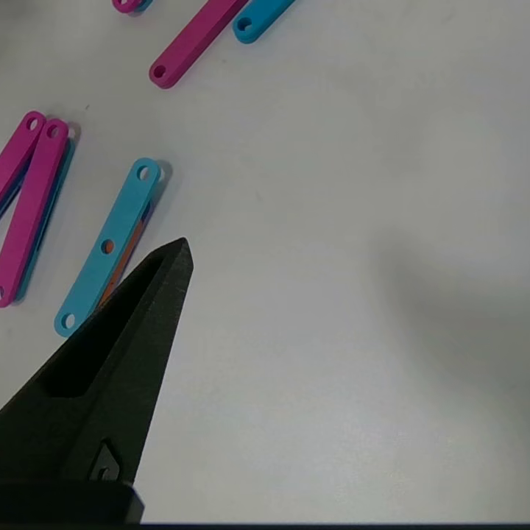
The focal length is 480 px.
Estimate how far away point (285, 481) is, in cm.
24.6
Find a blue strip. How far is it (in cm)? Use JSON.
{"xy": [132, 201], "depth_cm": 29.0}
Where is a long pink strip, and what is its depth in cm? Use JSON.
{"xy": [51, 144], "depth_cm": 31.4}
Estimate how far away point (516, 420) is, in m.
0.224
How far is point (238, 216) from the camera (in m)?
0.283
